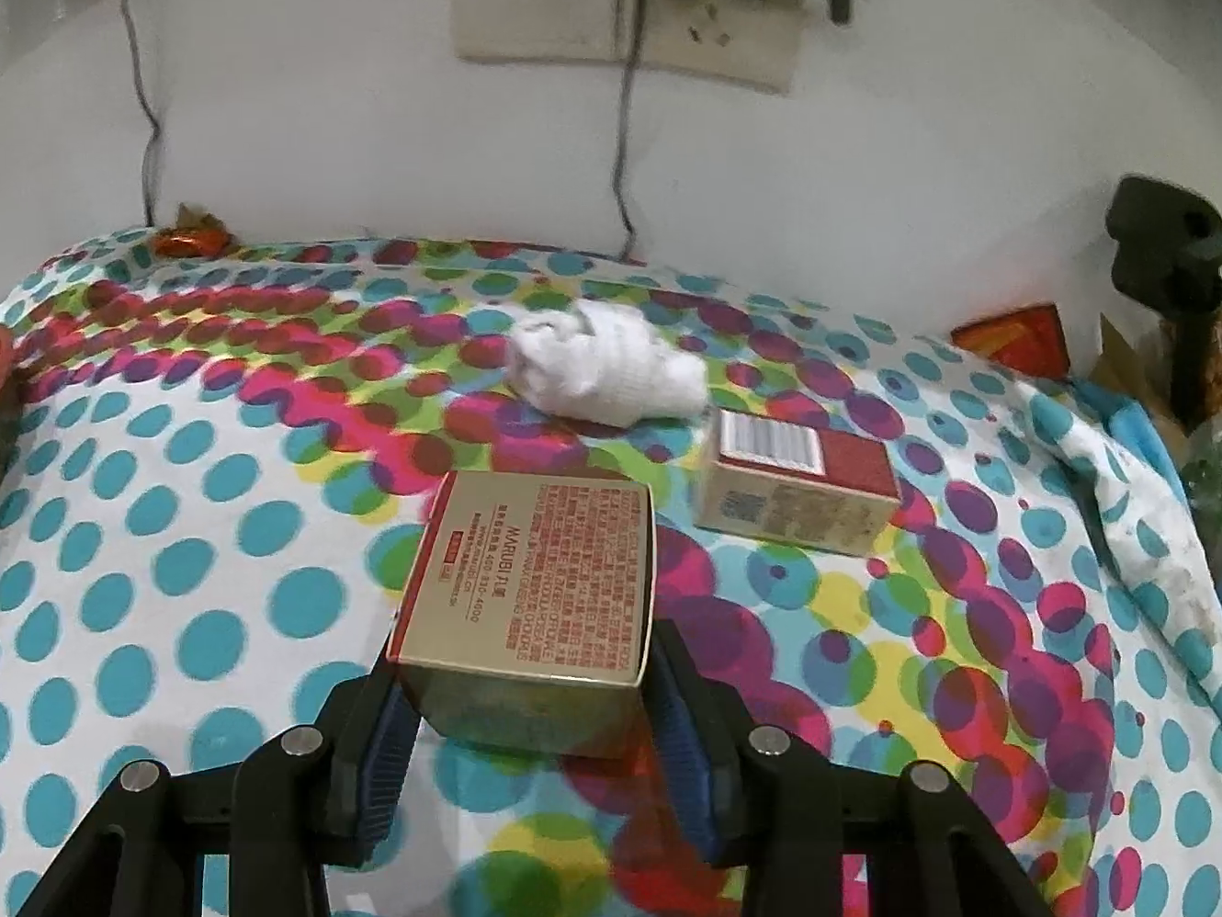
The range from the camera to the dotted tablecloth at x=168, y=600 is 152 mm.
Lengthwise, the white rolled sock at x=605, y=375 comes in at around 72 mm.
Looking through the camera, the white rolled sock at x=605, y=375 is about 185 mm away.
